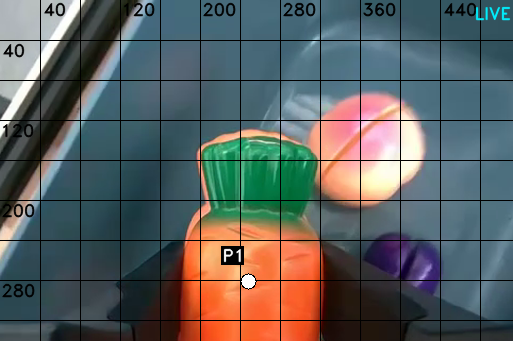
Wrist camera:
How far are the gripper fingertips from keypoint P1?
28 mm

